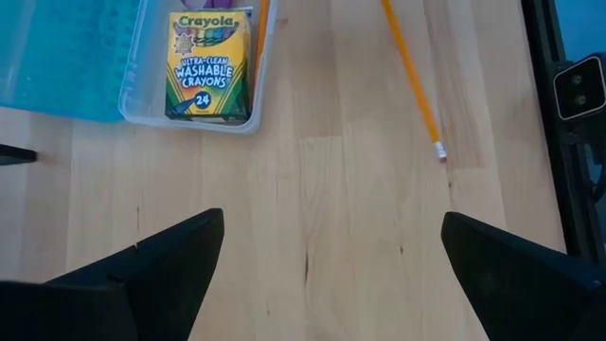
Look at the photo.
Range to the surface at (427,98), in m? 0.295 m
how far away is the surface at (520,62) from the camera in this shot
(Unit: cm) 29.4 cm
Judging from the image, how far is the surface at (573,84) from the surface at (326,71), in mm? 213 mm
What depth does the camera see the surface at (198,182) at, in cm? 30.0 cm
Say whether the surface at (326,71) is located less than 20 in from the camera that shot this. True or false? True
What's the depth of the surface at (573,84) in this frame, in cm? 25.5 cm
